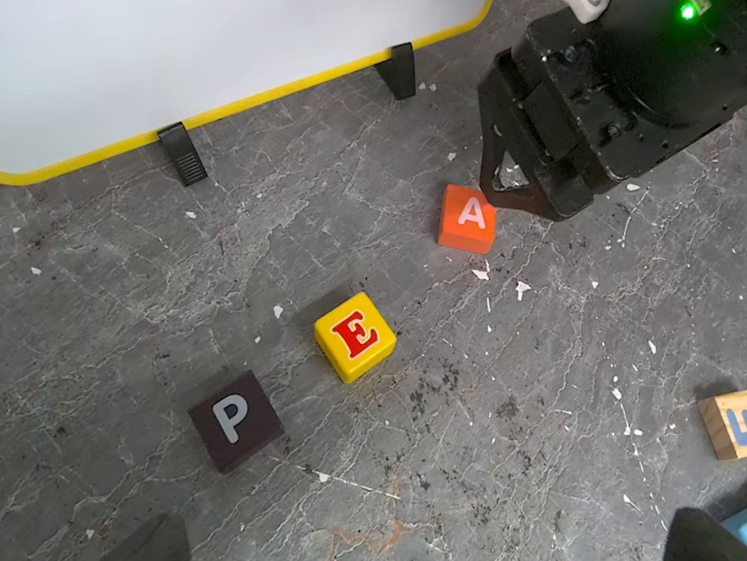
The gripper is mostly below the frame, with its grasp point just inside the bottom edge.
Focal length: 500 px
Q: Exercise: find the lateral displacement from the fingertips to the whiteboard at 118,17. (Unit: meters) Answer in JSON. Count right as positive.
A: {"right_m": -0.138}
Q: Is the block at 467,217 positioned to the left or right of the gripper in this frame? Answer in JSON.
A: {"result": "right"}
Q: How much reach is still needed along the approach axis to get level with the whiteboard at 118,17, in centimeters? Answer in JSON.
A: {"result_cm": 18.2}
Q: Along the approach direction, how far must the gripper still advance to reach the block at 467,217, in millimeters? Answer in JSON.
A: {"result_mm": 197}
